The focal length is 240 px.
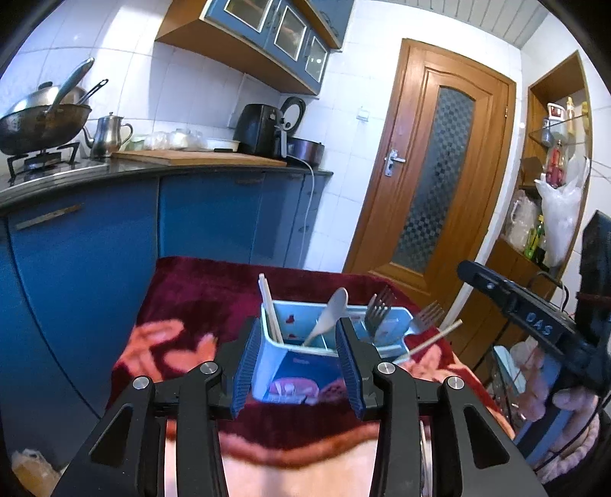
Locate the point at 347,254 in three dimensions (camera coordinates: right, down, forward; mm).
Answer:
(331, -48, 1643)

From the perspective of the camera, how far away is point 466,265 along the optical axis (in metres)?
0.164

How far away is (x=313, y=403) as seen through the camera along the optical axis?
0.821 ft

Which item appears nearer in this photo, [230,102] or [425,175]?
[230,102]

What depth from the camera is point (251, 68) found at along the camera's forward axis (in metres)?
0.947

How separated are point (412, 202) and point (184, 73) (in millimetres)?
1473

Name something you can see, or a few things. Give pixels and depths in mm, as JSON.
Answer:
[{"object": "light blue utensil holder", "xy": [306, 367], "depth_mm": 200}, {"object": "dark red blanket", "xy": [199, 298], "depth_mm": 377}, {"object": "white spoon", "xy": [330, 311], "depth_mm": 243}]

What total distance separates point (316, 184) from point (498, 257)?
1.210 m

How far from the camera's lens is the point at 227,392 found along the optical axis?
68 millimetres

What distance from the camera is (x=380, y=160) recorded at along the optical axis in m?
1.333

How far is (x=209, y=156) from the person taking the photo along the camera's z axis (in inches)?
24.30

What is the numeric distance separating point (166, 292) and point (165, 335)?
0.342ft

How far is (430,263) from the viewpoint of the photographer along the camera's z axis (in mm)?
1415

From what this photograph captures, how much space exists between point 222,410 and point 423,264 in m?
1.632

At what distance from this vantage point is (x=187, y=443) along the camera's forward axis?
0.043 meters

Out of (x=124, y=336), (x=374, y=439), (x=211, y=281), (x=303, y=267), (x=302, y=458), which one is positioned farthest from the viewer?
(x=303, y=267)

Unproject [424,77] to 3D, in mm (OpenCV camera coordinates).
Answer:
(796, -1182, 1002)

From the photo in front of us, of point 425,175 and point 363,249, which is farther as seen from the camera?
point 363,249
